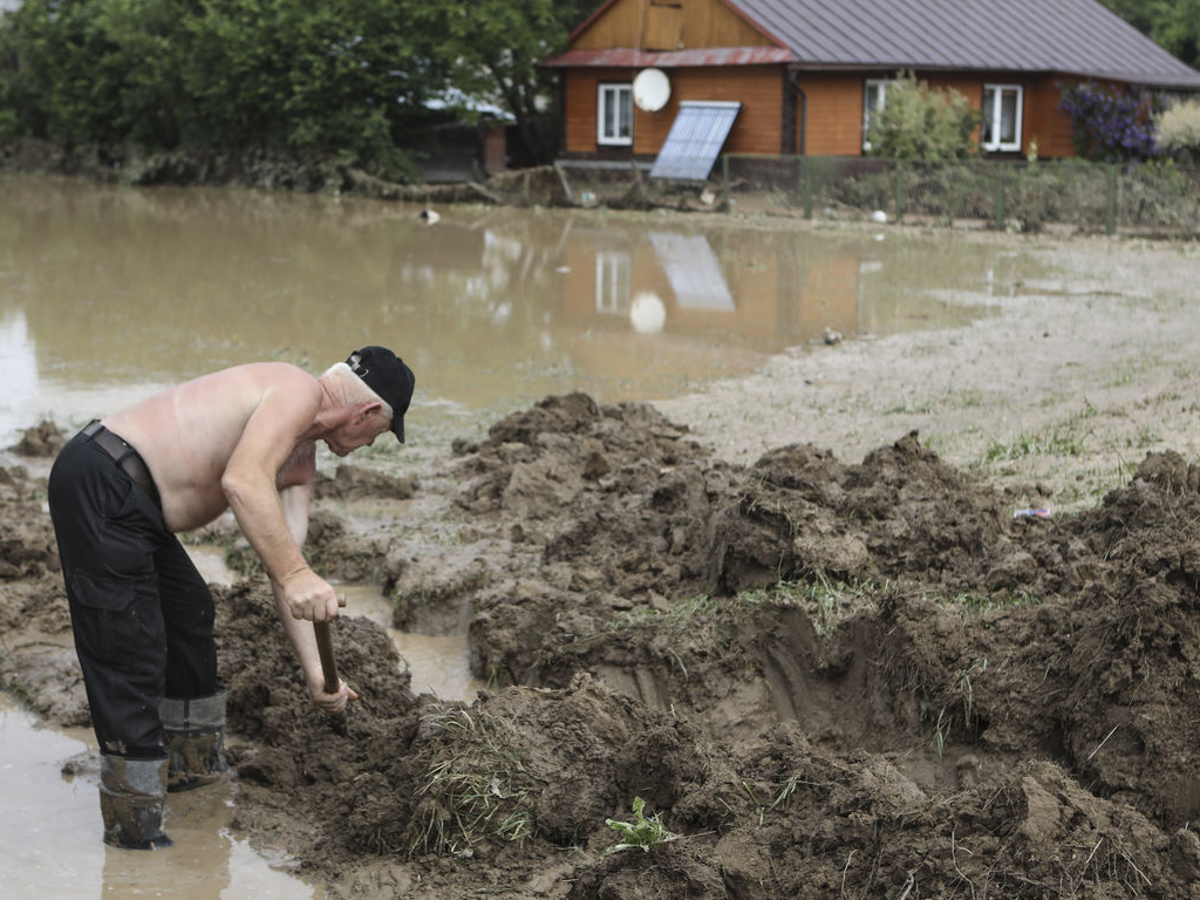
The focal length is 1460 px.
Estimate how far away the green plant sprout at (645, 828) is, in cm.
404.3
